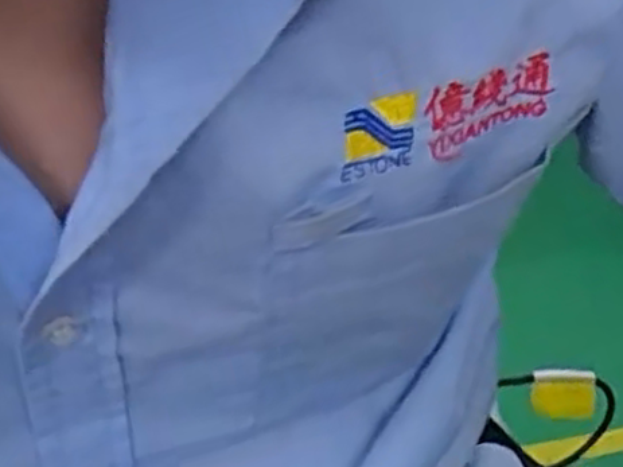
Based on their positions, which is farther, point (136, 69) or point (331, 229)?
point (331, 229)

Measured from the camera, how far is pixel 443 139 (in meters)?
0.24

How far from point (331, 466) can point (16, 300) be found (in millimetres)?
145

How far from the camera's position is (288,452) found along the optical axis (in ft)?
1.14

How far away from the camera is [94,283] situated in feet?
0.82

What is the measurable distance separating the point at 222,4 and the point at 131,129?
1.20 inches

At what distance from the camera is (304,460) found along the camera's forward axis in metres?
0.35

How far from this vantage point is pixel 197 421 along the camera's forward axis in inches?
12.31

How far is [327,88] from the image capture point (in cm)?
22.2

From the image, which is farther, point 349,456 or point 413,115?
point 349,456

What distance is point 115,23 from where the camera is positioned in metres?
0.18

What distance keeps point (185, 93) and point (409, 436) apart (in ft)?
0.64

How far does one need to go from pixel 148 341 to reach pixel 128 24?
115 millimetres

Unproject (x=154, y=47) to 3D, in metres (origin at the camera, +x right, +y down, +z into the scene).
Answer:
(-0.030, -0.036, 0.182)

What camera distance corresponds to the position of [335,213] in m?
0.24

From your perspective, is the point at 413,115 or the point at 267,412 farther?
the point at 267,412

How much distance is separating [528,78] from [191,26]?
0.336ft

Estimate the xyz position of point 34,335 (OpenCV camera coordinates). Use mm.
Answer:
(-77, 28, 262)

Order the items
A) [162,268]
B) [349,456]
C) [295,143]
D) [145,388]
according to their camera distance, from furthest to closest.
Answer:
[349,456] > [145,388] > [162,268] > [295,143]

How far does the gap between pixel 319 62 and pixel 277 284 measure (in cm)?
6.3

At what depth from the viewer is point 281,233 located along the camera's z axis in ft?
0.76

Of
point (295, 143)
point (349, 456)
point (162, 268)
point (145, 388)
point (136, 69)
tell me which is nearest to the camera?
point (136, 69)

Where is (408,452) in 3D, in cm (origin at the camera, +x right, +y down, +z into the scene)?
(3.5, 7.9, 33.9)
